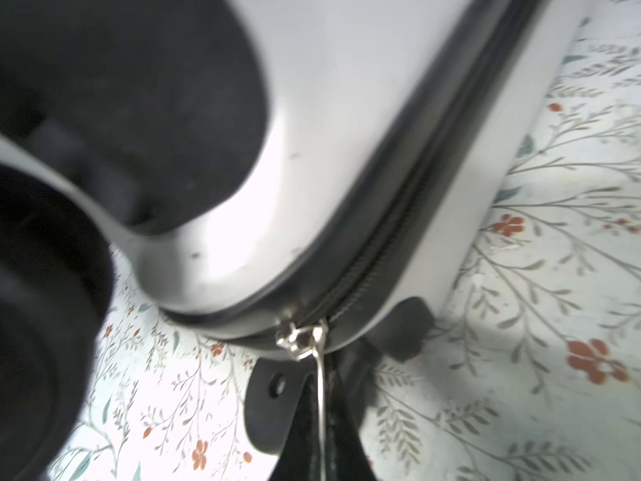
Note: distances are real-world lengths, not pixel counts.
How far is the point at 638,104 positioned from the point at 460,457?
21.8cm

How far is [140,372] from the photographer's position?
0.978ft

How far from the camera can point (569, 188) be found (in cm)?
15.8

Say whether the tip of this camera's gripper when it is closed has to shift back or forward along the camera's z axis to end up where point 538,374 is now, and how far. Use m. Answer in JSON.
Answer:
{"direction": "forward", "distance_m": 0.032}

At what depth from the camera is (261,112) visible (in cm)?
4.9

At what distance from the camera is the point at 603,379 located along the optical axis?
0.115 metres

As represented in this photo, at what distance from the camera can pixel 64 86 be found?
0.040m

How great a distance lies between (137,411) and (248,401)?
0.630ft

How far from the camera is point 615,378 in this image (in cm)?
11.4

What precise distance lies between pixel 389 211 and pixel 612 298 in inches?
5.30

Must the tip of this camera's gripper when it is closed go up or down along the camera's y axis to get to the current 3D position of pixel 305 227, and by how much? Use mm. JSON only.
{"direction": "up", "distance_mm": 51}

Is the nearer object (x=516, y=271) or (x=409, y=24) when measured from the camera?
(x=409, y=24)

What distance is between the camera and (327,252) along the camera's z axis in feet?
0.214

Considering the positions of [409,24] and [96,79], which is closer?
[96,79]

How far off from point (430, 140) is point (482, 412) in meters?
0.128

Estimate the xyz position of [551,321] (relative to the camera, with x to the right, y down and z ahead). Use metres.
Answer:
(0.116, 0.038, 0.134)

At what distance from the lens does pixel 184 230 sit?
0.063 metres

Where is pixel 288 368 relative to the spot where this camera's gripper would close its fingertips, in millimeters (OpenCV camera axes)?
(-17, 15, 51)

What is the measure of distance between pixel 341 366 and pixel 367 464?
71 mm

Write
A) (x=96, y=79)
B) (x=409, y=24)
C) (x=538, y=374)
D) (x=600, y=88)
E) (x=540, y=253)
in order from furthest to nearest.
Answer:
(x=600, y=88), (x=540, y=253), (x=538, y=374), (x=409, y=24), (x=96, y=79)

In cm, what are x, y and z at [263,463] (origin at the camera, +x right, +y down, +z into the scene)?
(-3.7, 13.5, 17.8)

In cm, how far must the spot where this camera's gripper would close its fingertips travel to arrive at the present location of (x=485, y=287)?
11.7

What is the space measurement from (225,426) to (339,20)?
243 mm

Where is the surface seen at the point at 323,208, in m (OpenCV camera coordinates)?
(0.001, -0.007, 0.062)

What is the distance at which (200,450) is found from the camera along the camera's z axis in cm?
20.8

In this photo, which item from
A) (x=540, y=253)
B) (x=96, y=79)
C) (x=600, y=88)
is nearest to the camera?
(x=96, y=79)

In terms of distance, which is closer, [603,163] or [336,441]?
[336,441]
